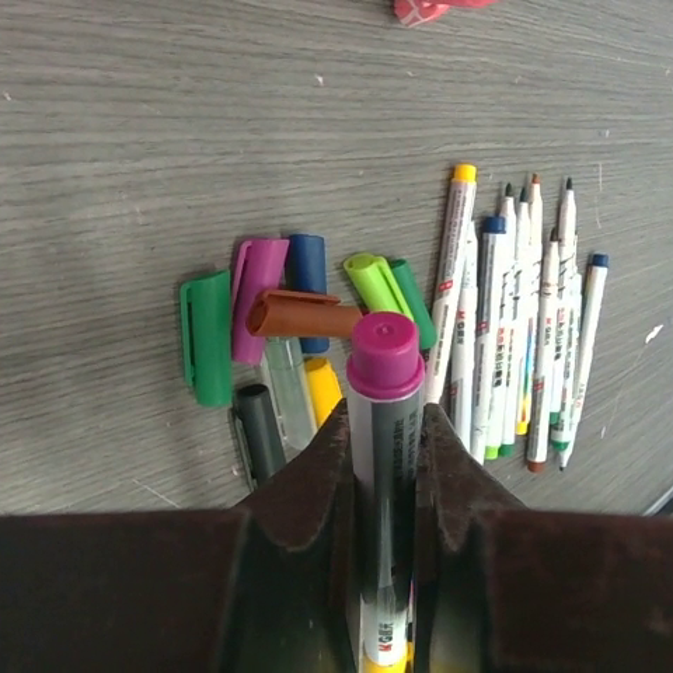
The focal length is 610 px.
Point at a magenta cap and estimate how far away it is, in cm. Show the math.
Location: (387, 368)
Edges: (385, 313), (385, 398)
Span in the image = 398 - 313 = 85 px
Actual span ≈ 1.3 cm
Distance = focal length * actual span / span in the image = 610 * 1.3 / 85 = 9.3 cm
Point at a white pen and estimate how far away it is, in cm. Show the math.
Location: (597, 265)
Edges: (559, 457), (602, 254)
Span in the image = sqrt((602 - 559)^2 + (457 - 254)^2) = 208 px
Actual span ≈ 12.2 cm
Distance = focal length * actual span / span in the image = 610 * 12.2 / 208 = 35.8 cm
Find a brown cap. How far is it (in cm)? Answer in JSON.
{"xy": [288, 314], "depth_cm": 18.6}
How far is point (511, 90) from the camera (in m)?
0.28
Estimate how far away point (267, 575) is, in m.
0.04
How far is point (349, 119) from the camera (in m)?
0.22
